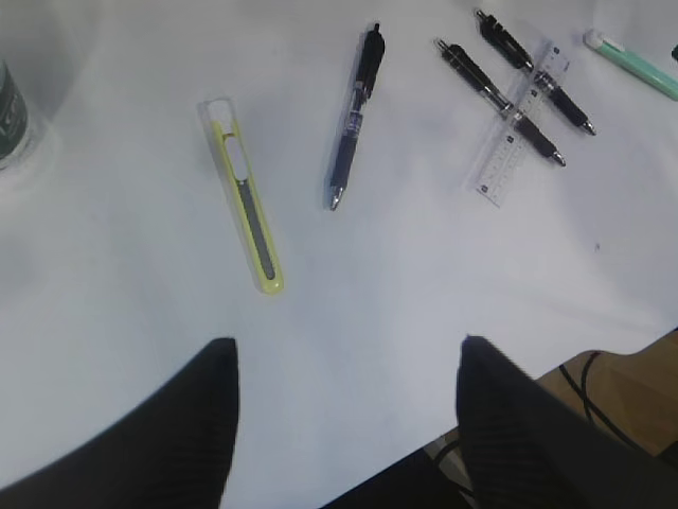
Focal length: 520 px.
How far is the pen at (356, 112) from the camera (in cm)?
39.5
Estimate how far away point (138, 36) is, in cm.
33.2
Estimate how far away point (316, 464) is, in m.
0.34
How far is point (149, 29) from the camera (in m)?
0.34
